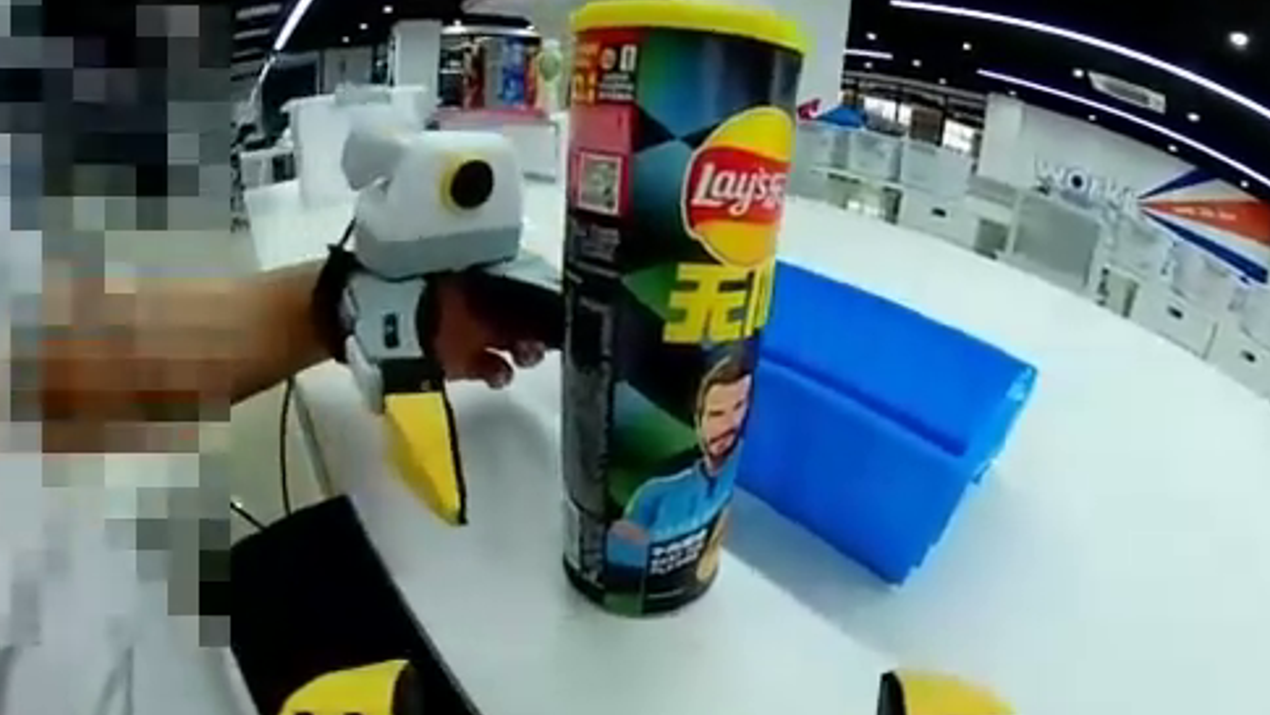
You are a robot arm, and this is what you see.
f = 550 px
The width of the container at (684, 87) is 0.06 m.
